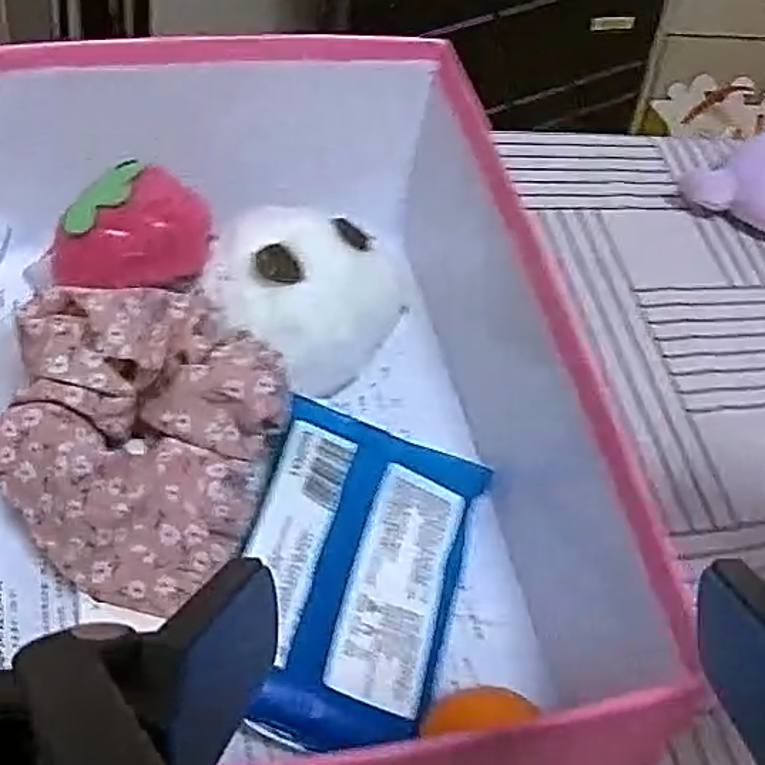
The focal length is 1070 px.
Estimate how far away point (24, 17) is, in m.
1.26
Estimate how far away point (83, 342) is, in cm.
31.1
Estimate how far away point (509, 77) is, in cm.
107.5
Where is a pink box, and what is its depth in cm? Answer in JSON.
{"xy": [571, 607], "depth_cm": 32.2}
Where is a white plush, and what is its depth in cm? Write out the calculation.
Location: (341, 305)
Edge pixels: (238, 216), (372, 354)
Apparent size = √((372 - 238)² + (354 - 216)²) = 192 px
Actual size ≈ 7.1 cm
Distance from the camera = focal length · actual size / apparent size = 1070 · 7.1 / 192 = 39.6 cm
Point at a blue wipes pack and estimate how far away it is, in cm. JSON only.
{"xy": [365, 517], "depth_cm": 35.2}
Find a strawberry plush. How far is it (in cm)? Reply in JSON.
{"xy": [136, 227], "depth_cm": 35.8}
